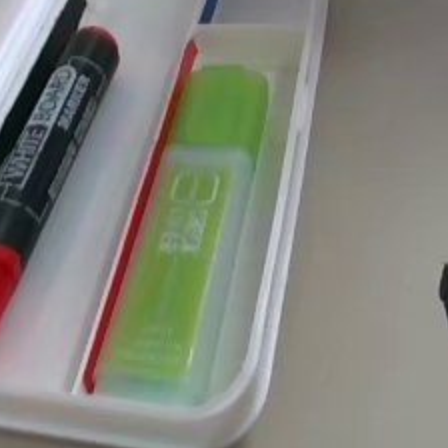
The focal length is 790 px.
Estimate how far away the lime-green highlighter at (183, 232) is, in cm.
17.7
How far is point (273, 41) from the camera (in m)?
0.220
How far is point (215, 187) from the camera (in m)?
0.185
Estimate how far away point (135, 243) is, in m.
0.179
